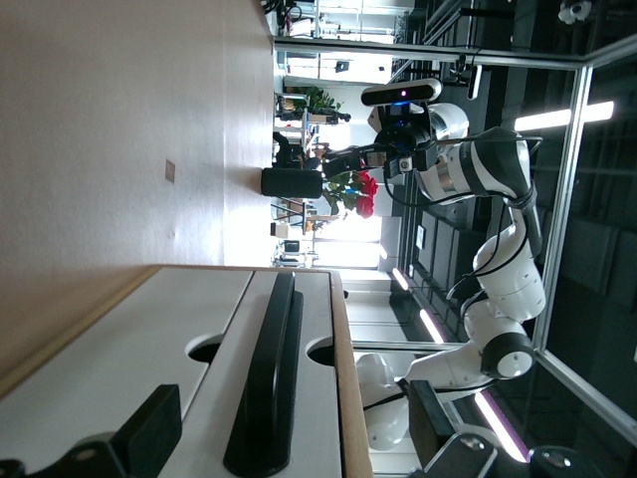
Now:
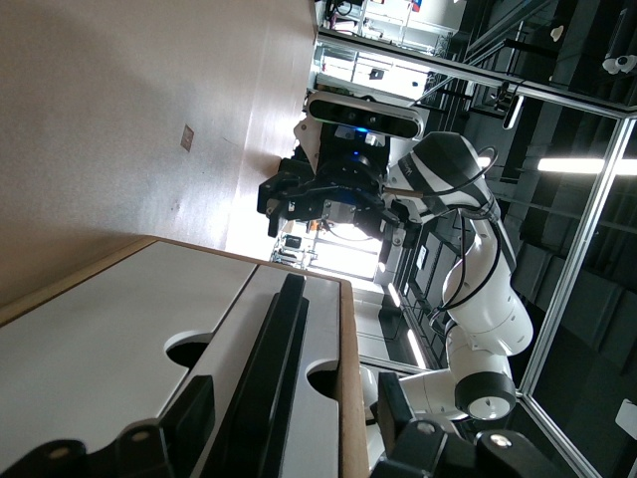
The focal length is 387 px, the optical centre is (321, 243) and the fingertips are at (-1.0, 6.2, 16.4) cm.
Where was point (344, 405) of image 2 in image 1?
[339, 368]
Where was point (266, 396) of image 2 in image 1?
[269, 367]
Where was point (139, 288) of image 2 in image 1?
[154, 309]
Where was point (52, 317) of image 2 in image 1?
[89, 345]
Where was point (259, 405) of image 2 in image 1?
[265, 377]
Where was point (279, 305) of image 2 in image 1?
[272, 301]
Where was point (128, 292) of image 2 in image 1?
[146, 314]
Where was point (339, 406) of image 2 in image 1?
[336, 370]
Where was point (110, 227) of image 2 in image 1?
[119, 263]
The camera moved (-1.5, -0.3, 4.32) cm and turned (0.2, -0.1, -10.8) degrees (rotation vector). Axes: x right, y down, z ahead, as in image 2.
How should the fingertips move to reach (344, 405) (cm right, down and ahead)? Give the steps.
Match in image 1: (339, 368)
Lens distortion: small
Without the rotation = (339, 368) rotated by (-0.2, 0.1, 10.8) degrees = (316, 371)
Disparity in y = 371 - 405 = -34 px
Pixels from centre = 371 - 243 = 128 px
Depth = (focal length * move down - pixels from centre * move ahead) / disparity = (387 * (-0.3) - 128 * 4.32) / (-34) = (-116.1 - 552.96) / (-34) = -669.06 / (-34) = 19.7 cm
Right of the camera = (x - centre x) * depth / focal length = (344 - 321) * 19.7 / 387 = 1.2 cm
Down from the camera = (y - centre y) * depth / focal length = (405 - 243) * 19.7 / 387 = 8.2 cm
From the fingertips = (right, down, depth) - fingertips = (1.2, 8.2, 19.7) - (-1.0, 6.2, 16.4) = (2.2, 2.0, 3.3) cm
Would closing now pinch that exact spot? no
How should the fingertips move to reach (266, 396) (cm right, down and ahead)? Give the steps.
Match in image 1: (269, 367)
Lens distortion: small
Without the rotation = (269, 367) rotated by (-0.2, 0.1, 10.8) degrees = (247, 357)
Disparity in y = 357 - 396 = -39 px
Pixels from centre = 357 - 243 = 114 px
Depth = (focal length * move down - pixels from centre * move ahead) / disparity = (387 * (-0.3) - 114 * 4.32) / (-39) = (-116.1 - 492.48) / (-39) = -608.58 / (-39) = 15.6 cm
Right of the camera = (x - centre x) * depth / focal length = (266 - 321) * 15.6 / 387 = -2.2 cm
Down from the camera = (y - centre y) * depth / focal length = (396 - 243) * 15.6 / 387 = 6.2 cm
From the fingertips = (right, down, depth) - fingertips = (-2.2, 6.2, 15.6) - (-1.0, 6.2, 16.4) = (-1.2, 0.0, -0.8) cm
Would closing now pinch that exact spot? yes
